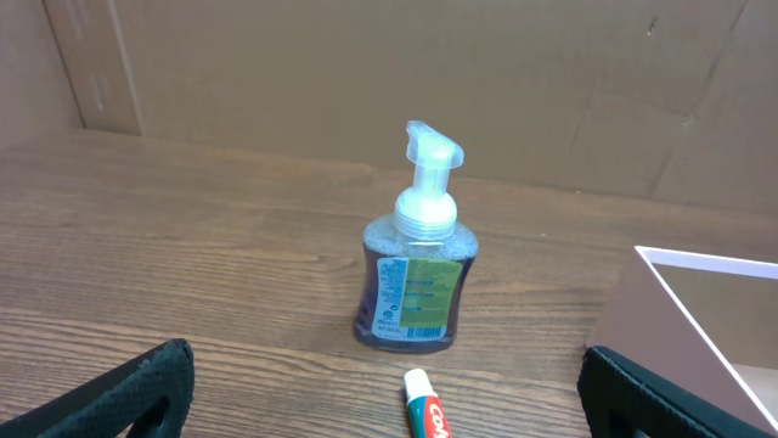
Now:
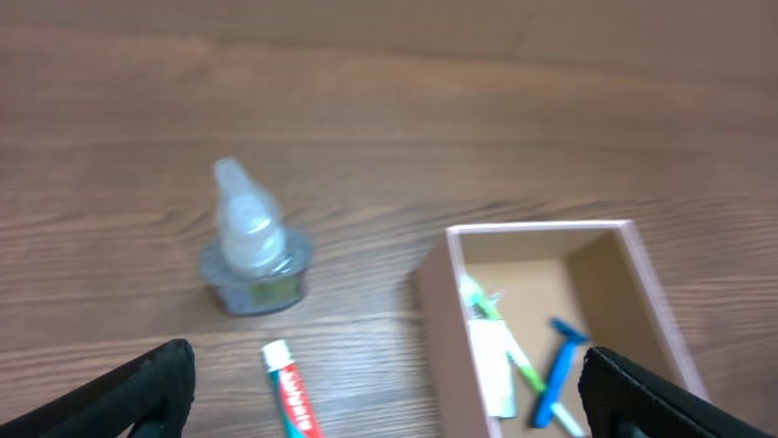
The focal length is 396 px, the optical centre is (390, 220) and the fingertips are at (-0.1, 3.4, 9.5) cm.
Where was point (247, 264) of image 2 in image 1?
[416, 215]
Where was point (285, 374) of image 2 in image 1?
[426, 404]
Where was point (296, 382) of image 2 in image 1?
[439, 419]
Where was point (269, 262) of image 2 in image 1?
[439, 221]
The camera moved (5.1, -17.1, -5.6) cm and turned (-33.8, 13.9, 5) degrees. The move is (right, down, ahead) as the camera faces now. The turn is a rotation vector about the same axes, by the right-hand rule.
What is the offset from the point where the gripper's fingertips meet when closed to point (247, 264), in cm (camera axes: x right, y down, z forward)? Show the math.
In image 1: (416, 215)
Lens distortion: small
With the camera's turn undone = (416, 215) rotated by (33.8, -13.9, -5) degrees = (298, -54)
Parallax in y = -54 - 264 = -318 px
Pixels from centre = -54 - 220 = -274 px
Depth = (focal length * move down - pixels from centre * move ahead) / parallax = (396 * (-17.1) - (-274) * (-5.6)) / (-318) = (-6771.6 - 1534.4) / (-318) = -8306 / (-318) = 26.1 cm
Right of the camera = (x - centre x) * depth / focal length = (247 - 390) * 26.1 / 396 = -9.4 cm
Down from the camera = (y - centre y) * depth / focal length = (264 - 220) * 26.1 / 396 = 2.9 cm
From the fingertips = (right, down, depth) - fingertips = (-9.4, 2.9, 26.1) - (-0.1, 3.4, 9.5) = (-9.3, -0.5, 16.6) cm
Between the fingers? no
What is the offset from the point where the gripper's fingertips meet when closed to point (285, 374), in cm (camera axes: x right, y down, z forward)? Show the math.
In image 1: (426, 404)
Lens distortion: small
With the camera's turn undone = (426, 404) rotated by (33.8, -13.9, -5) degrees = (332, 158)
Parallax in y = 158 - 374 = -216 px
Pixels from centre = 158 - 220 = -62 px
Depth = (focal length * move down - pixels from centre * move ahead) / parallax = (396 * (-17.1) - (-62) * (-5.6)) / (-216) = (-6771.6 - 347.2) / (-216) = -7118.8 / (-216) = 33.0 cm
Right of the camera ~ -8.9 cm
Down from the camera ~ 12.9 cm
From the fingertips = (right, down, depth) - fingertips = (-8.9, 12.9, 33.0) - (-0.1, 3.4, 9.5) = (-8.8, 9.5, 23.5) cm
Between the fingers? no
